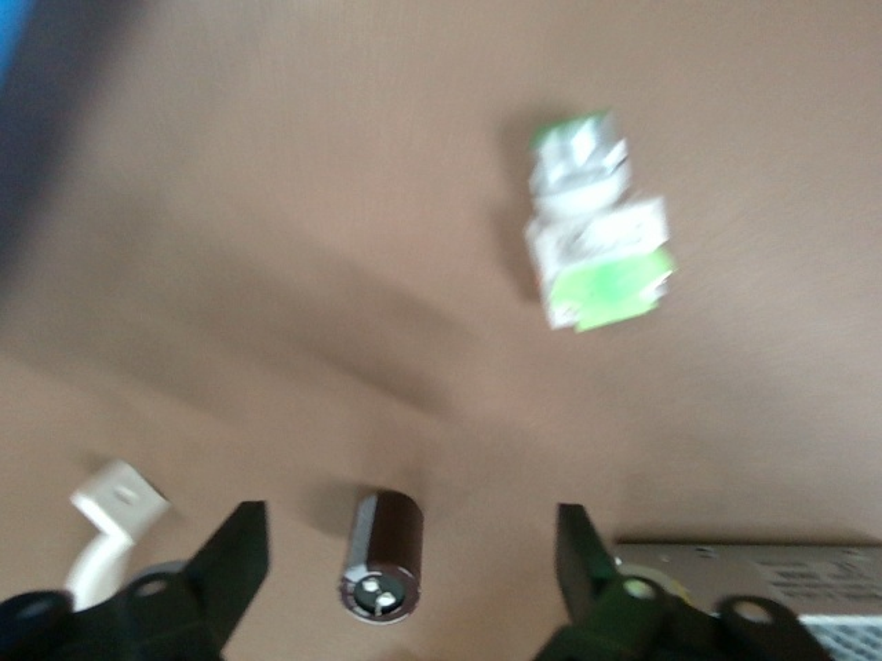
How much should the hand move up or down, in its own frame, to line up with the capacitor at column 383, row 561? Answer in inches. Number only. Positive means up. -0.8
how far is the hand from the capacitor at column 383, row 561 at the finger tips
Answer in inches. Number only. 1.3
